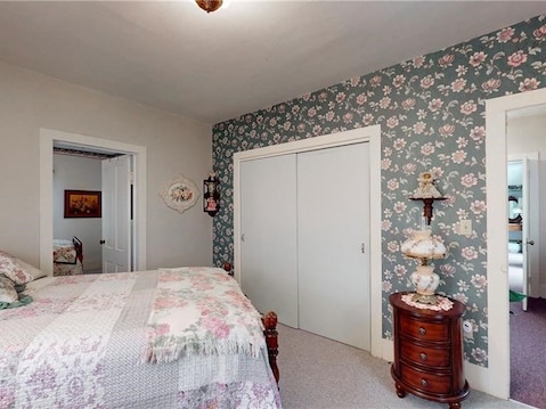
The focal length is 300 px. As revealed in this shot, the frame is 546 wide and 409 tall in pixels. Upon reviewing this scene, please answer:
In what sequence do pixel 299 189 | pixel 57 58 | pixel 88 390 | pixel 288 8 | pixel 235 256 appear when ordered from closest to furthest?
pixel 88 390
pixel 288 8
pixel 57 58
pixel 299 189
pixel 235 256

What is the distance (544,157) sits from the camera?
158 inches

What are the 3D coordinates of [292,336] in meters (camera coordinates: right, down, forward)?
(0.20, 1.35, 3.04)

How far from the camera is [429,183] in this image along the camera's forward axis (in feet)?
7.17

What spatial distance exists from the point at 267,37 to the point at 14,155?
2.24 m

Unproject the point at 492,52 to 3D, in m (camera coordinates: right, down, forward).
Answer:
(1.49, -1.02, 2.00)

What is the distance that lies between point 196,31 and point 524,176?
13.8ft

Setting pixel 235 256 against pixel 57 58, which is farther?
pixel 235 256

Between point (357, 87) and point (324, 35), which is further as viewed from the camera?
point (357, 87)

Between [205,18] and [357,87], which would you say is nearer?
[205,18]

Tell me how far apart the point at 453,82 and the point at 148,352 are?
254 centimetres

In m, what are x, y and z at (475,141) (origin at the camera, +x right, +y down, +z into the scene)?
(1.42, -0.44, 2.07)

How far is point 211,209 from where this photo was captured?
12.8ft

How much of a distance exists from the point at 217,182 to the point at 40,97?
1.98 meters

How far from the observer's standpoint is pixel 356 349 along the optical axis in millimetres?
2727

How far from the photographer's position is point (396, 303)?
2030mm

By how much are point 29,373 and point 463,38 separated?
3.01 meters

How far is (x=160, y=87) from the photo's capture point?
284 cm

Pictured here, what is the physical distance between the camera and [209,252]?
4029 mm

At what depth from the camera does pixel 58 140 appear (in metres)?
2.69

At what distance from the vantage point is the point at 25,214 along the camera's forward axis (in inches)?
97.8

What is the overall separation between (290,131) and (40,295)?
253 centimetres

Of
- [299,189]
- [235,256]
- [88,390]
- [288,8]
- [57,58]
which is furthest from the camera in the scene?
[235,256]
